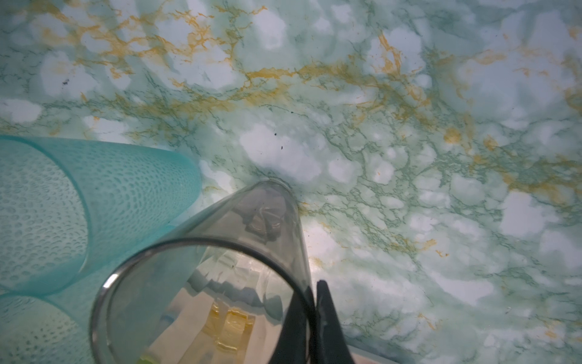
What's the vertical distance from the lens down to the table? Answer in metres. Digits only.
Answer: 0.202
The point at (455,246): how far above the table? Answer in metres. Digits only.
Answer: 0.000
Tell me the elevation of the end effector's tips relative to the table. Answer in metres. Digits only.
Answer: 0.119
